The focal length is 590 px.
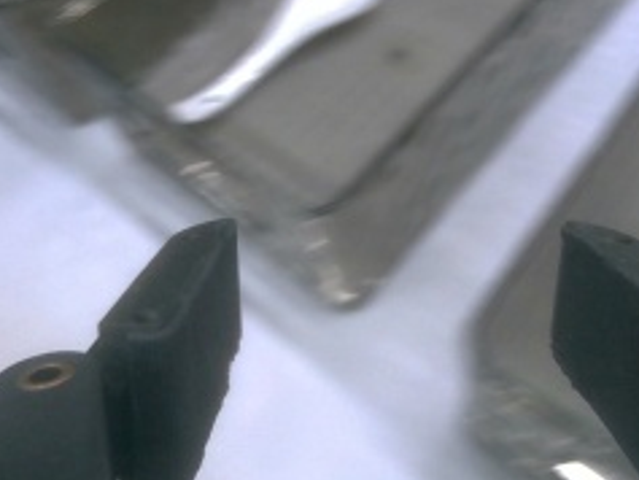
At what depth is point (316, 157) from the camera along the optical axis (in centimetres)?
27.5

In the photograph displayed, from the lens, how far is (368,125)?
0.920ft

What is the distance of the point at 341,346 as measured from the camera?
0.752ft

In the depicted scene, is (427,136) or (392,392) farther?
(392,392)

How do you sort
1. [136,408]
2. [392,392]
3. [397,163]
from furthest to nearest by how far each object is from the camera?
[392,392], [397,163], [136,408]

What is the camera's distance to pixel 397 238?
22.4cm

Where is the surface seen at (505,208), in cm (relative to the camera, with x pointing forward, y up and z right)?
(24.8, 1.3, 8.0)

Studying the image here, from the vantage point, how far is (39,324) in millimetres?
255

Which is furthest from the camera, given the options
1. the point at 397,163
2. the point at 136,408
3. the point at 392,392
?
the point at 392,392

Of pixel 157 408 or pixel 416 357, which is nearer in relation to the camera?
pixel 157 408

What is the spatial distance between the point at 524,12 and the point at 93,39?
0.201 metres

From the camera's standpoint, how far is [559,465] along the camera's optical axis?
0.518 feet

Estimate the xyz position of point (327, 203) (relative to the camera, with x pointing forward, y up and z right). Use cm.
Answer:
(17.2, 1.1, 0.3)

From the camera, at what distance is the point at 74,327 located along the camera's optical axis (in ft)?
0.826

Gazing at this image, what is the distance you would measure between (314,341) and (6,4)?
7.56 inches

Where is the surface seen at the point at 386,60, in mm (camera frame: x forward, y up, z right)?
(301, 93, 35)

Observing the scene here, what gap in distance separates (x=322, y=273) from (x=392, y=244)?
3.1 centimetres

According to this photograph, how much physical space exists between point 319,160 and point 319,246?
9.1 centimetres

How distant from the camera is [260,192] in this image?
18.6 centimetres

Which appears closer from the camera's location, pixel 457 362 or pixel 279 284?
pixel 457 362

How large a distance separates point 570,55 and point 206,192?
0.181m

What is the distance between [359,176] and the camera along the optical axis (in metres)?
0.175
